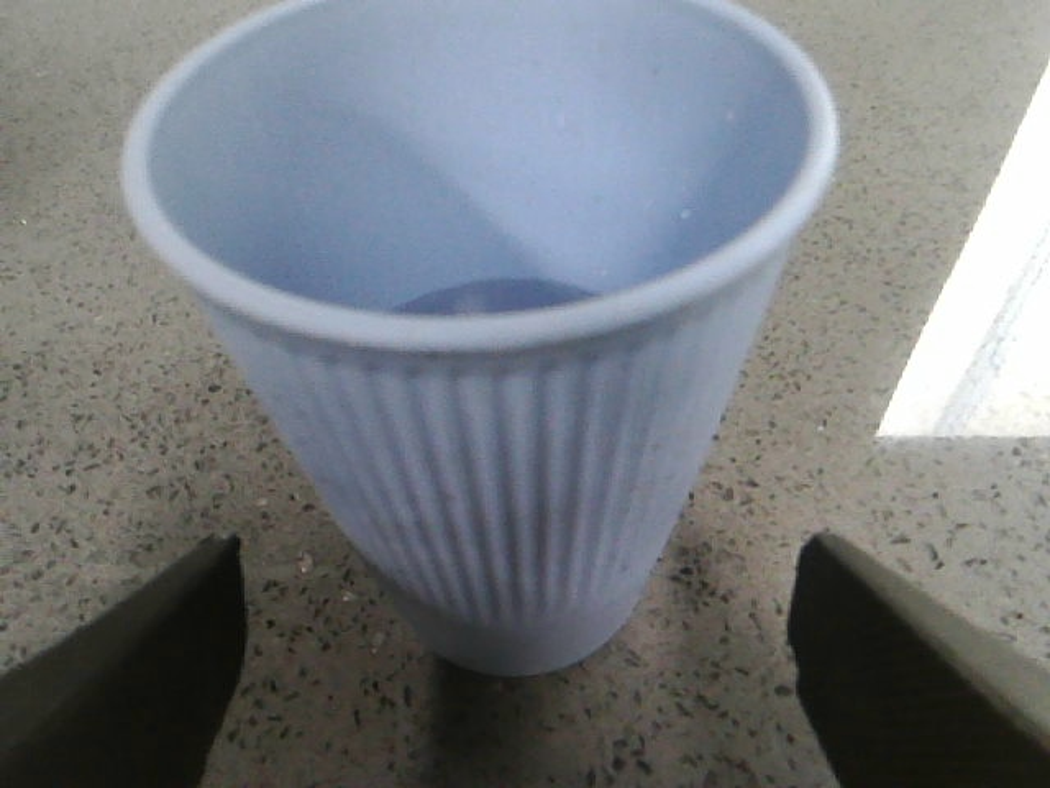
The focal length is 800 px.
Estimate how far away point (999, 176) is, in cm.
26.9
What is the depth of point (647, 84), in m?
0.124
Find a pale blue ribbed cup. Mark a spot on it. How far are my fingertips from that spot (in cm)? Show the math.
Where the fingertips would meet: at (536, 595), depth ≈ 11.7 cm
Pale blue ribbed cup: at (479, 237), depth ≈ 15.3 cm
Ahead = object depth - fingertip depth = 15.3 - 11.7 = 3.6 cm
Right of the fingertips ≈ -1.1 cm
Down from the fingertips ≈ -5.8 cm
Distance = √(ahead² + right² + down²) = √(3.6² + (-1.1)² + (-5.8)²) = 6.9 cm
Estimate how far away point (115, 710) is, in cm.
8.0
